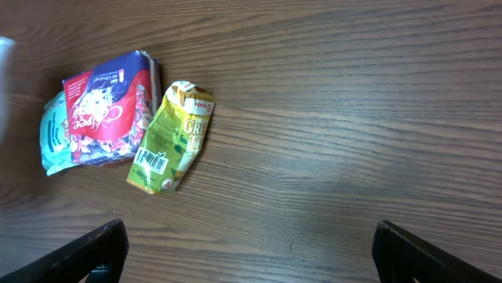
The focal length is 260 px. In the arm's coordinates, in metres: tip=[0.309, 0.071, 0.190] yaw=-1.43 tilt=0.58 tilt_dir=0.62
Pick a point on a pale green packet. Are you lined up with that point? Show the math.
Pale green packet: at (171, 144)
Where the gripper would land: (300, 184)
Error right in the picture ≈ -0.143 m
Error up in the picture ≈ 0.046 m
Picture right, in the arm's axes = (cos(yaw), sin(yaw)) = (cos(-1.43), sin(-1.43)) = (0.140, -0.990)
Picture up, in the arm's axes = (-sin(yaw), cos(yaw)) = (0.990, 0.140)
Move = error right × picture right + error up × picture up = -0.143 × (0.140, -0.990) + 0.046 × (0.990, 0.140) = (0.026, 0.148) m
New position = tip + move = (0.309, 0.071) + (0.026, 0.148) = (0.335, 0.219) m
Length of the move = √(0.026² + 0.148²) = 0.150 m
Lined up (within 0.02 m)? 0.150 ≥ 0.02, so no
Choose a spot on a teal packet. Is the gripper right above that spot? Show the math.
Teal packet: at (55, 134)
Where the gripper would land: (300, 184)
Error right in the picture ≈ -0.343 m
Error up in the picture ≈ 0.063 m
Picture right, in the arm's axes = (cos(yaw), sin(yaw)) = (cos(-1.43), sin(-1.43)) = (0.140, -0.990)
Picture up, in the arm's axes = (-sin(yaw), cos(yaw)) = (0.990, 0.140)
Move = error right × picture right + error up × picture up = -0.343 × (0.140, -0.990) + 0.063 × (0.990, 0.140) = (0.014, 0.348) m
New position = tip + move = (0.309, 0.071) + (0.014, 0.348) = (0.323, 0.419) m
Length of the move = √(0.014² + 0.348²) = 0.348 m
Lined up (within 0.02 m)? 0.348 ≥ 0.02, so no
